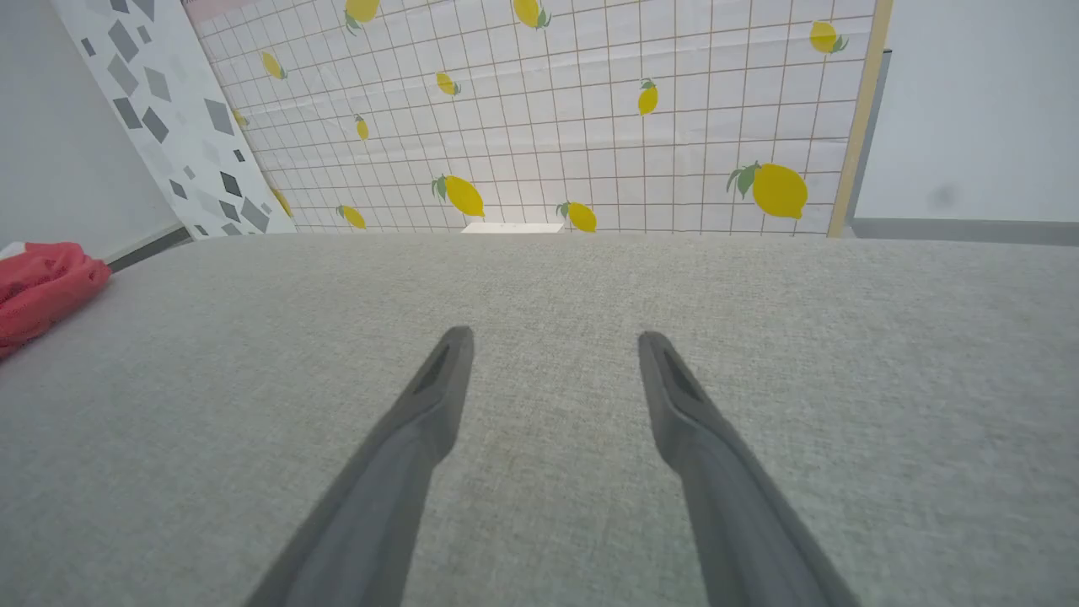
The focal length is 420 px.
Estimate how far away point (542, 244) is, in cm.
27.0
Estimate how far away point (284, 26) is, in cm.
79.4
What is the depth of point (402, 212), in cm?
97.1
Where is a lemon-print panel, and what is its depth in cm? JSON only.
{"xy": [591, 127], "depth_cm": 70.3}
